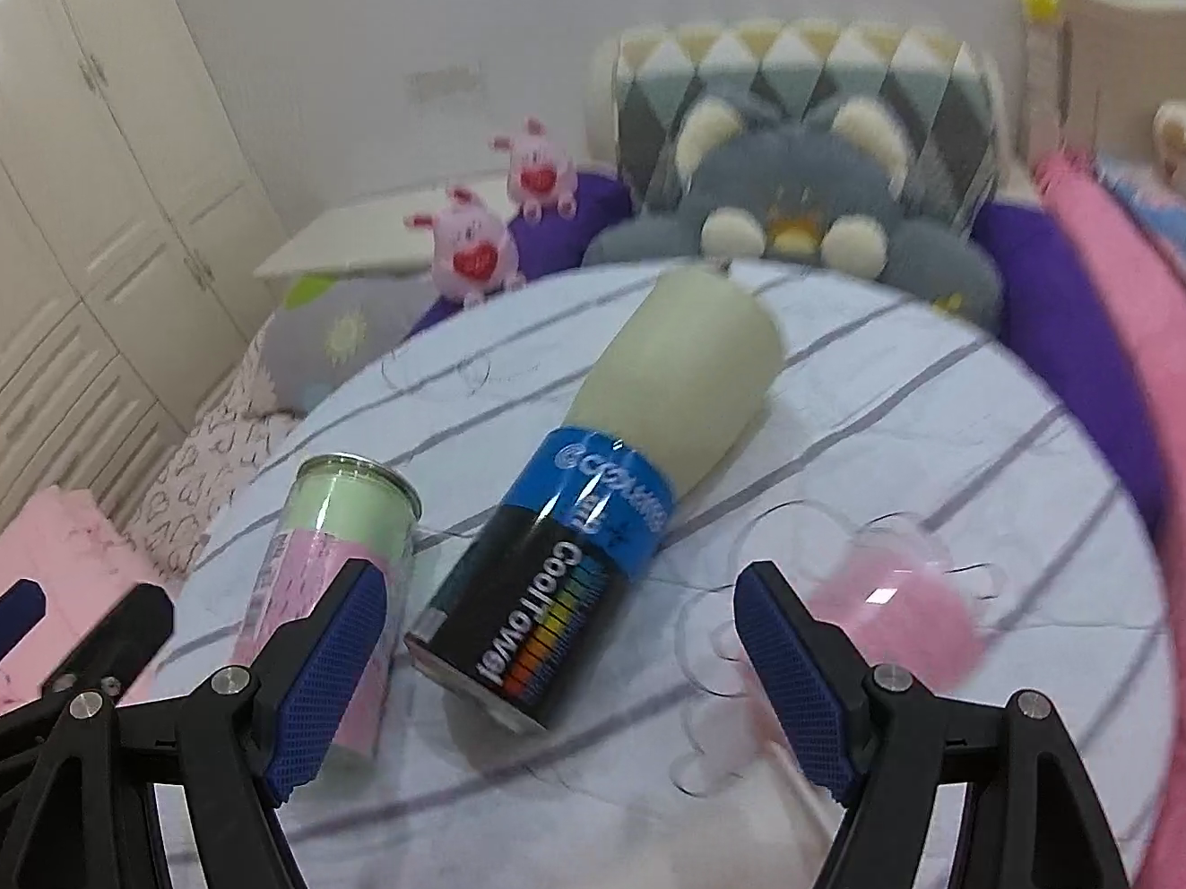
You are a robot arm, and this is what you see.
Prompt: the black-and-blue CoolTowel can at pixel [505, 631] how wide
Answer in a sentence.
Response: From the image, the width of the black-and-blue CoolTowel can at pixel [505, 631] is estimated at 5.6 centimeters.

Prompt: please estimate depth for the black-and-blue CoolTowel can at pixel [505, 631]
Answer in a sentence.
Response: Looking through the camera, the black-and-blue CoolTowel can at pixel [505, 631] is about 17.5 centimeters away.

